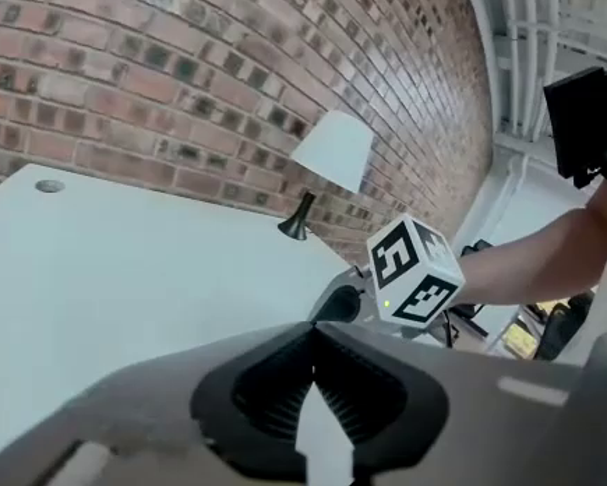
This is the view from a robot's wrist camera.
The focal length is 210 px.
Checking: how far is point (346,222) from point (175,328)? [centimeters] ~86.2 cm
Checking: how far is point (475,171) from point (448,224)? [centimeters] ~70.9 cm
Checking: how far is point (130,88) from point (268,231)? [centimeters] ~47.6 cm
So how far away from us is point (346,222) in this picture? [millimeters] ~975 mm
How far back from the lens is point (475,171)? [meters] ~1.959 m
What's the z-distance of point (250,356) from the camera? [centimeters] ~7.6 cm
